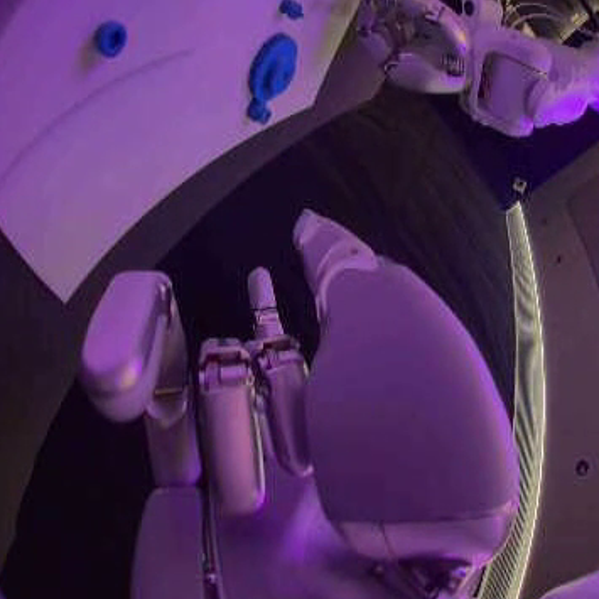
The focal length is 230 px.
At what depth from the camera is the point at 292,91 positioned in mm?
253

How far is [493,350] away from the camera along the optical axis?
4.000 feet

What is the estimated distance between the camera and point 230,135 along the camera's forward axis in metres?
0.219

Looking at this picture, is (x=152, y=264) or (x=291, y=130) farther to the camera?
(x=291, y=130)

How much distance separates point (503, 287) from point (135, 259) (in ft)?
7.851

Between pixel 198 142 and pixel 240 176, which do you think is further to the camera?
pixel 240 176

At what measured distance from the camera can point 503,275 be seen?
5.174ft

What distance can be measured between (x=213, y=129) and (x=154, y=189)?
0.071m

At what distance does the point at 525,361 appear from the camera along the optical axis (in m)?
1.280

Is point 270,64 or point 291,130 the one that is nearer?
point 270,64

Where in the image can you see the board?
(129, 132)

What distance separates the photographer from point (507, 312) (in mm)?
1472

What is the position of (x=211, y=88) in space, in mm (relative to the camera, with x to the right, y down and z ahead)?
(-75, -138, 152)

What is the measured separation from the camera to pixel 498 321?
1344 mm

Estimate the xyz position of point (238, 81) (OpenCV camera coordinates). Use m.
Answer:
(-0.059, -0.158, 0.170)

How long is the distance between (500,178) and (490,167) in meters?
0.178

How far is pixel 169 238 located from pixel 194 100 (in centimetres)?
14.4

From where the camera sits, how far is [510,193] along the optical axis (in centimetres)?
189.0
